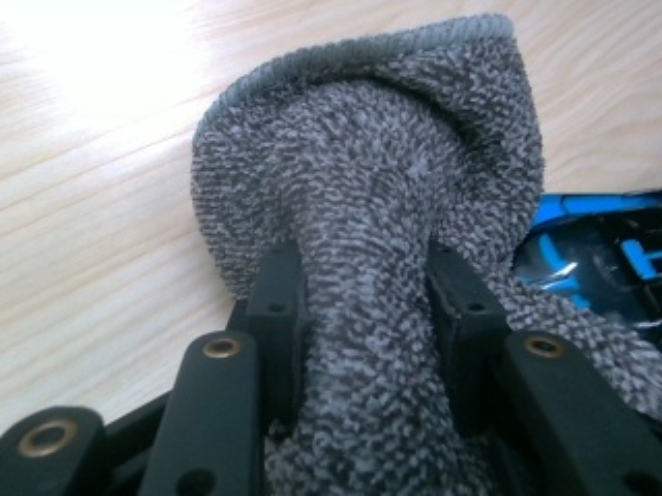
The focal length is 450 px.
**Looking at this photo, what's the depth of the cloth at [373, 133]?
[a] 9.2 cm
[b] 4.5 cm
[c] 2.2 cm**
a

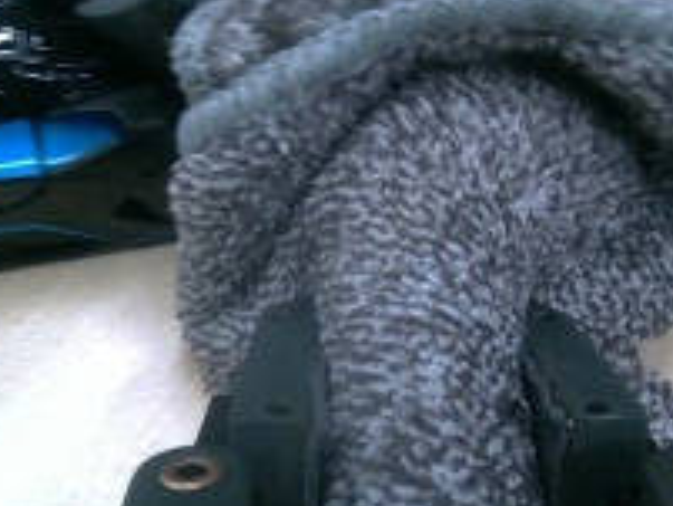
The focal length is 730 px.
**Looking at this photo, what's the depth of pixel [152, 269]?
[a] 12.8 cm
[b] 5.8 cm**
a

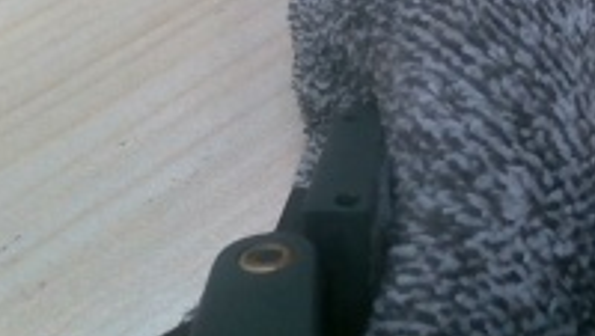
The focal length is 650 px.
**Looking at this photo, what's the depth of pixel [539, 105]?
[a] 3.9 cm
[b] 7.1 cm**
b

